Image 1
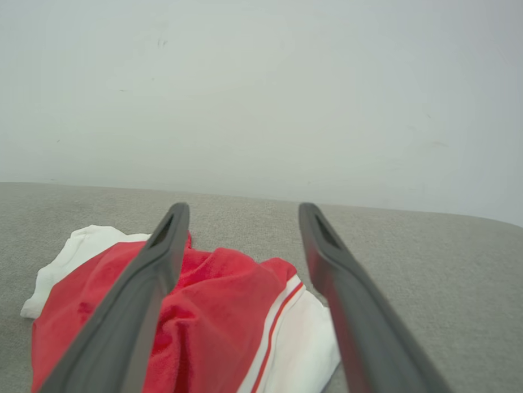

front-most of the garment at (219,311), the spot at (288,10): the garment at (219,311)
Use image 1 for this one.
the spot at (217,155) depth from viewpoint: 61.6 centimetres
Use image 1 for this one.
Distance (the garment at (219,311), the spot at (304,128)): 47.1 centimetres
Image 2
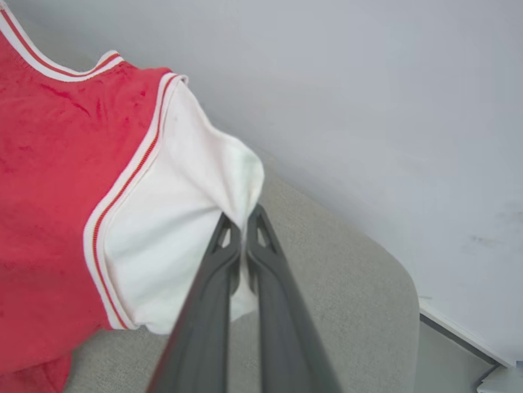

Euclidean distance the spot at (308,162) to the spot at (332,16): 26.4 centimetres
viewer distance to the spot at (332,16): 36.8 centimetres
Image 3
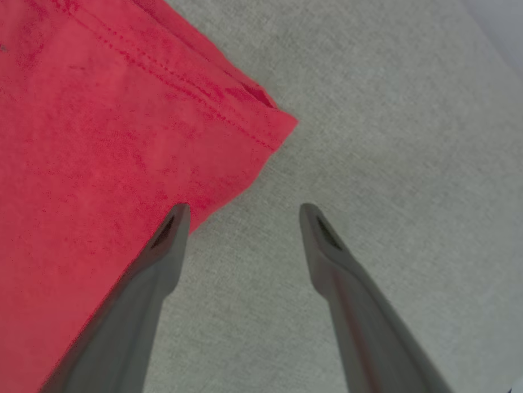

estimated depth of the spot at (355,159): 15.1 centimetres
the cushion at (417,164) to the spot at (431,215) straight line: 3.6 centimetres
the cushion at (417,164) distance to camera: 16.3 centimetres
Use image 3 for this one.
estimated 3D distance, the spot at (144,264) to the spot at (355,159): 11.8 centimetres
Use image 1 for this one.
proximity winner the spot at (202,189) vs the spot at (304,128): the spot at (304,128)
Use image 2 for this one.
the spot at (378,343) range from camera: 37.9 centimetres
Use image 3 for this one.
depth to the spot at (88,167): 11.4 centimetres
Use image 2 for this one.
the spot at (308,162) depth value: 57.2 centimetres
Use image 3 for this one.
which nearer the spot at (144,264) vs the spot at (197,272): the spot at (144,264)
